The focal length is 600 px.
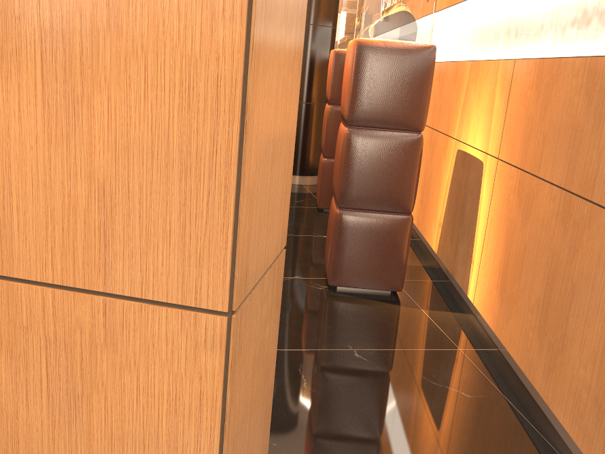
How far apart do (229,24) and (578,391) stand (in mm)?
1941

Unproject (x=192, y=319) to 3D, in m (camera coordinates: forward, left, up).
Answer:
(0.95, 0.17, -0.15)

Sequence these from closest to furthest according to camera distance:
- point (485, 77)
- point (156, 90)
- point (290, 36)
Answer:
1. point (156, 90)
2. point (290, 36)
3. point (485, 77)

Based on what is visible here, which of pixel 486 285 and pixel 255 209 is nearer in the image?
pixel 255 209

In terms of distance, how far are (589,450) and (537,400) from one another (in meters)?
0.56

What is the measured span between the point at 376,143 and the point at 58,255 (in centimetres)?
268

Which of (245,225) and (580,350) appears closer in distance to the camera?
(245,225)

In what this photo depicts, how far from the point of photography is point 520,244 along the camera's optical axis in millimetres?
2827

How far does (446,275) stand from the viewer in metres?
4.22

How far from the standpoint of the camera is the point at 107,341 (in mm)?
988

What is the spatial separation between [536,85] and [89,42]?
240 centimetres

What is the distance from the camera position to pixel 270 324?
1.25 meters

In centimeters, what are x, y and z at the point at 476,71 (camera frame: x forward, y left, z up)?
(374, -108, 96)

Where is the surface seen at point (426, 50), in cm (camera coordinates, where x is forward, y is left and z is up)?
(334, -69, 98)

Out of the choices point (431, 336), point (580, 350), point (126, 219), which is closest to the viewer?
point (126, 219)

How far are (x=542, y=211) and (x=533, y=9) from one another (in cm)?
103

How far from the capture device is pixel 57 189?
939 mm

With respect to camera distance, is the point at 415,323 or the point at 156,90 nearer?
the point at 156,90

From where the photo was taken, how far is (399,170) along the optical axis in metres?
3.50

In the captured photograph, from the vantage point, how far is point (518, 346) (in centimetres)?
275

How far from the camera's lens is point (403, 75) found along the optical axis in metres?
3.37

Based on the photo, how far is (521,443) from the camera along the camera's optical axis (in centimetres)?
233

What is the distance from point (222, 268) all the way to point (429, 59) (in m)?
2.76
